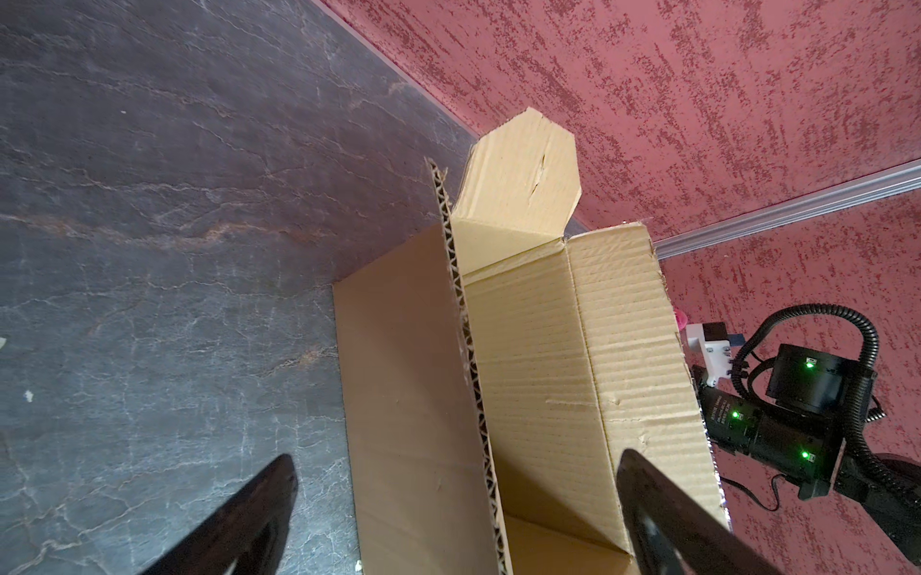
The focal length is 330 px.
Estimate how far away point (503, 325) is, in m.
0.305
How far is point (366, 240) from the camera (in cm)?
33.2
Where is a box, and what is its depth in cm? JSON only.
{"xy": [513, 358], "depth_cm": 29.9}
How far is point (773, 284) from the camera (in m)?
0.649
